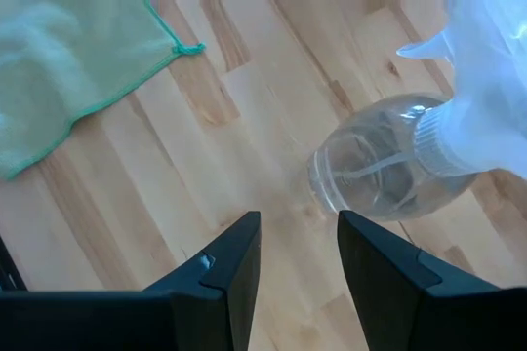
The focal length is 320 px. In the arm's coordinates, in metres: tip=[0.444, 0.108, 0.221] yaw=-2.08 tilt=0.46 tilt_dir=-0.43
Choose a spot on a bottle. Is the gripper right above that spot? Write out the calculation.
Bottle: at (397, 162)
Spot straight below the gripper: (297, 213)
Offset right in the picture: about 0.046 m
Offset up in the picture: about 0.029 m
Picture right, in the arm's axes = (cos(yaw), sin(yaw)) = (cos(-2.08), sin(-2.08)) = (-0.487, -0.873)
Picture up, in the arm's axes = (-sin(yaw), cos(yaw)) = (0.873, -0.487)
Move = offset right * picture right + offset up * picture up = 0.046 * (-0.487, -0.873) + 0.029 * (0.873, -0.487) = (0.003, -0.054) m
Target = tip + move = (0.444, 0.108) + (0.003, -0.054) = (0.447, 0.054) m
Distance to move = sqrt(0.003^2 + (-0.054)^2) = 0.054 m
Lined up (within 0.02 m)? 0.054 >= 0.02, so no
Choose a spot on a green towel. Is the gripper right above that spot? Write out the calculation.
Green towel: at (62, 54)
Spot straight below the gripper: (297, 213)
Offset right in the picture: about -0.244 m
Offset up in the picture: about 0.164 m
Picture right, in the arm's axes = (cos(yaw), sin(yaw)) = (cos(-2.08), sin(-2.08)) = (-0.487, -0.873)
Picture up, in the arm's axes = (-sin(yaw), cos(yaw)) = (0.873, -0.487)
Move = offset right * picture right + offset up * picture up = -0.244 * (-0.487, -0.873) + 0.164 * (0.873, -0.487) = (0.262, 0.133) m
Target = tip + move = (0.444, 0.108) + (0.262, 0.133) = (0.706, 0.241) m
Distance to move = sqrt(0.262^2 + 0.133^2) = 0.294 m
Lined up (within 0.02 m)? 0.294 >= 0.02, so no
